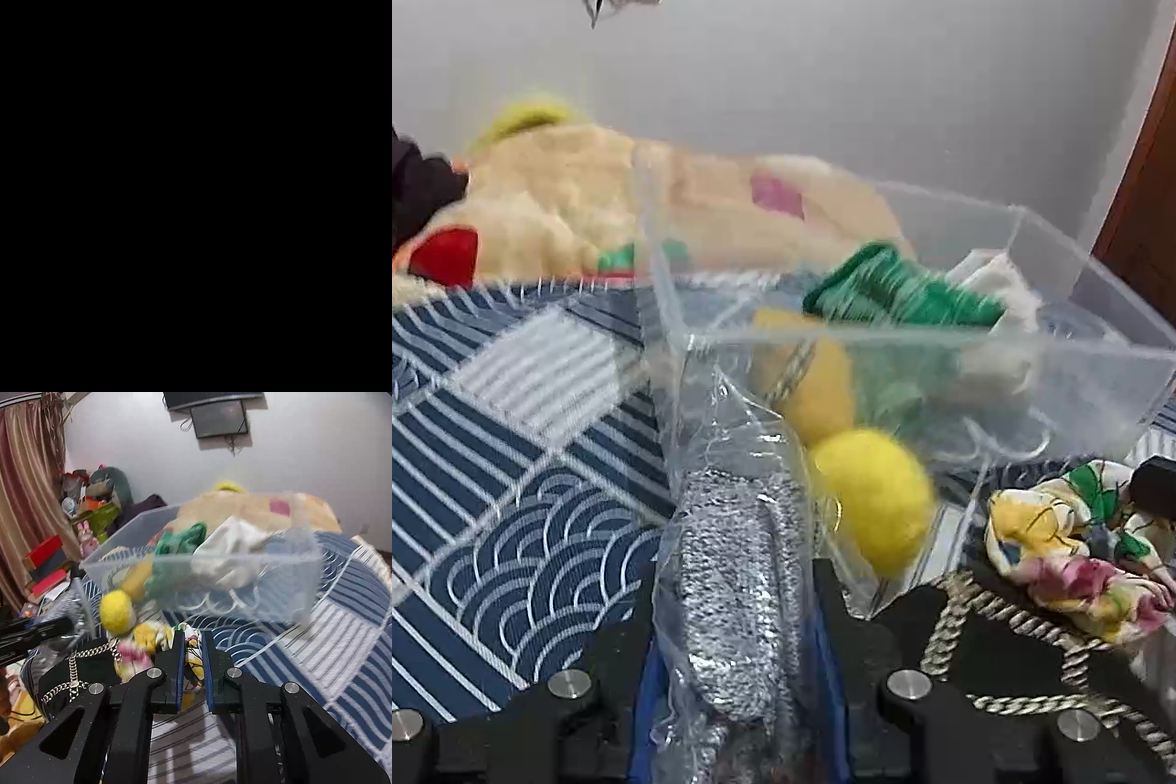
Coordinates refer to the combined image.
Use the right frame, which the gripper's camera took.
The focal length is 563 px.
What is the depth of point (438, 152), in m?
1.205
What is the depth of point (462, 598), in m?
0.156
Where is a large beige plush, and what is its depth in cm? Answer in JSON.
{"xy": [596, 204], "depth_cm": 63.7}
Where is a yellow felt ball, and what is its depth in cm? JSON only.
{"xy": [874, 491], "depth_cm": 16.5}
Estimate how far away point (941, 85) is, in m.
1.463
